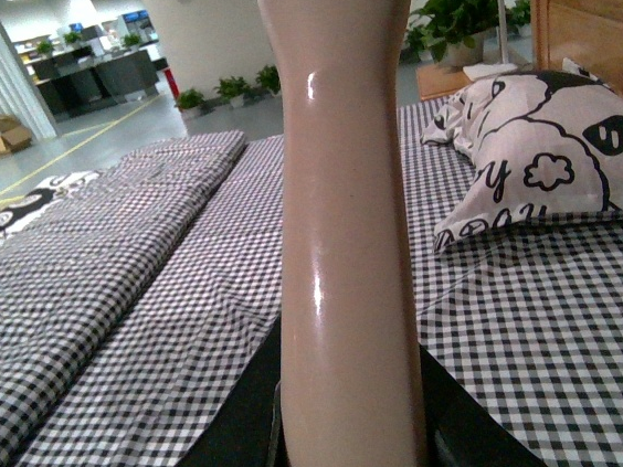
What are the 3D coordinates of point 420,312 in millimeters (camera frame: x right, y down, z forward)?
(167, 122, 684)

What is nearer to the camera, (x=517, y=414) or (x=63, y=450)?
(x=63, y=450)

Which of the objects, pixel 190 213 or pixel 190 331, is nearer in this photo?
pixel 190 331

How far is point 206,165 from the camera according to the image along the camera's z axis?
144.9 centimetres

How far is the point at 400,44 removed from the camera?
9.9 cm

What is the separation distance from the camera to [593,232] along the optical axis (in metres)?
0.73

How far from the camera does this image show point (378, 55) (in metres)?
0.09

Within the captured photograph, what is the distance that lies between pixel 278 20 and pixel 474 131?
92.5cm

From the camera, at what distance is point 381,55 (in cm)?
9.2

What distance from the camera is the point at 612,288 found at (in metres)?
0.62

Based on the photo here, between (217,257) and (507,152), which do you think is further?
(217,257)

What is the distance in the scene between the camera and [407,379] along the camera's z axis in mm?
70

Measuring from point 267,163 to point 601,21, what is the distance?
0.95 metres

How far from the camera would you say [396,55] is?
0.10 metres

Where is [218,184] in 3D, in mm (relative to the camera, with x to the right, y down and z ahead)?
(-302, -157, 1411)

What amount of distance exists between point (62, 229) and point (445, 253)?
42.81 inches

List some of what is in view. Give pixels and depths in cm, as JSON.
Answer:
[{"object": "pink handle", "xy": [347, 234], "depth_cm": 7.8}]

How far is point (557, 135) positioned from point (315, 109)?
75.7 cm
